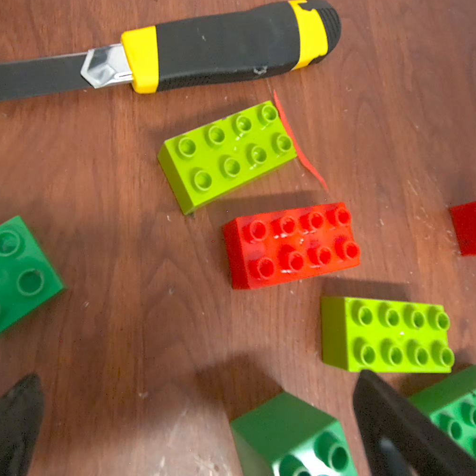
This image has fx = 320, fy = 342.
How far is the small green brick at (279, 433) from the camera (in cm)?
12.8
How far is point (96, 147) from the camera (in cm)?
15.4
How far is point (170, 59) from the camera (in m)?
0.159
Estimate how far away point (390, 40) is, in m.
0.233
